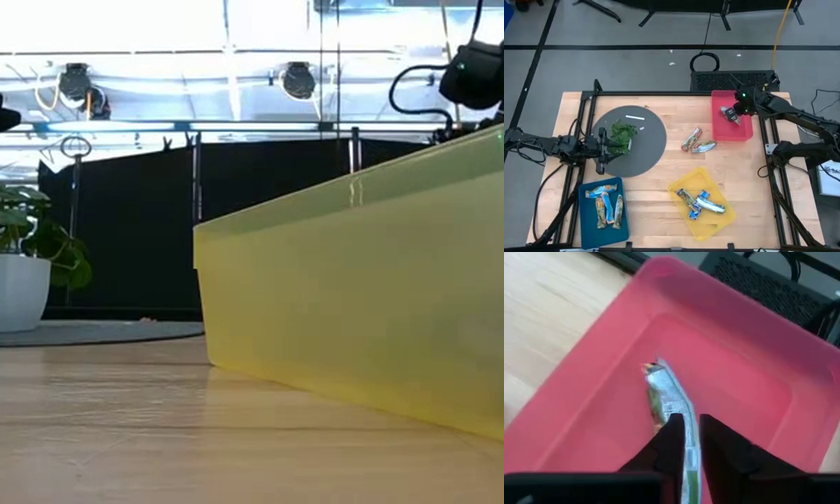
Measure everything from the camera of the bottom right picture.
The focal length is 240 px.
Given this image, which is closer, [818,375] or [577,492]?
[577,492]

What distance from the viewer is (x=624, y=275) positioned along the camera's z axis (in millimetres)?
269

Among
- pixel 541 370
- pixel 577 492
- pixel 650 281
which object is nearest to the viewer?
pixel 577 492

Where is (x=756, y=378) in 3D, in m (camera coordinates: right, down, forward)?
(0.083, 0.000, 0.239)

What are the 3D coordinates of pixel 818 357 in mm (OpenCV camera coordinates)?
(125, -18, 206)

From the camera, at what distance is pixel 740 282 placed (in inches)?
10.00

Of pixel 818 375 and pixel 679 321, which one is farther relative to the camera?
pixel 679 321

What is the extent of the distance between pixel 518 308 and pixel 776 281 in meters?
0.27

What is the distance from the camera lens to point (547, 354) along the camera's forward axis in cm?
23.6

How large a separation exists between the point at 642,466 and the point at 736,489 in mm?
26

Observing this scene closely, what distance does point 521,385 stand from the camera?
225 mm

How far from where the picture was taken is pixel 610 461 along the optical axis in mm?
210

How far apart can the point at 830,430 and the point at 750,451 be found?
16.8cm

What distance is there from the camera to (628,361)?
0.24 m

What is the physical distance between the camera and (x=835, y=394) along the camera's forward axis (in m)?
0.20

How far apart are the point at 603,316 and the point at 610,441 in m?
0.13

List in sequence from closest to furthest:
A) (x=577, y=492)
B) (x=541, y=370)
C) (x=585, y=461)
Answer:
(x=577, y=492), (x=585, y=461), (x=541, y=370)

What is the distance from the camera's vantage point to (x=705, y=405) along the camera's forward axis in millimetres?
229

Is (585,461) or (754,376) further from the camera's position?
(754,376)

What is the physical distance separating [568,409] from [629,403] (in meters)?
0.06

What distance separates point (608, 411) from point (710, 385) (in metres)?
0.10

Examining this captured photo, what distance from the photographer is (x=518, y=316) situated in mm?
246

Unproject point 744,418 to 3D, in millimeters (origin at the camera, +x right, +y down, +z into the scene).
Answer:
(68, 39, 227)
